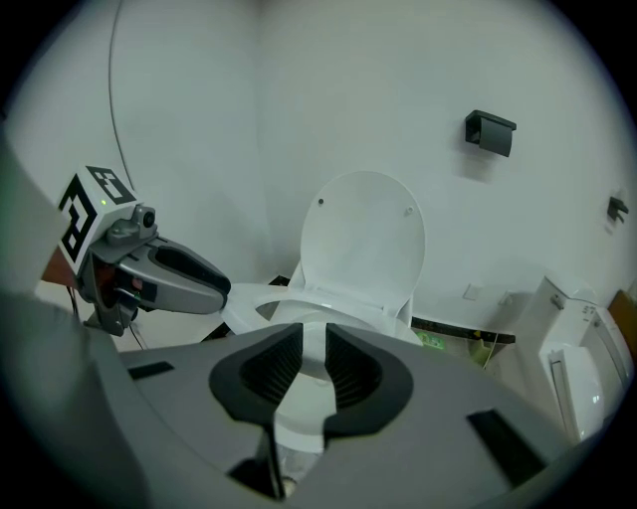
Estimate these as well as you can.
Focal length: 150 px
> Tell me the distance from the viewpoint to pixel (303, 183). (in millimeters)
About 762 millimeters.
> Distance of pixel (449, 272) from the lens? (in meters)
The depth is 0.583 meters.
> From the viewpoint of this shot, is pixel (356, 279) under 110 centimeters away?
Yes.
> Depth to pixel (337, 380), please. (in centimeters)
8.5 centimeters or so.
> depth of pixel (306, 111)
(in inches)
The depth is 22.6 inches.
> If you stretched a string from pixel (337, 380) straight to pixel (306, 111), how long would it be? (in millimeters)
Best guess: 912 millimeters.
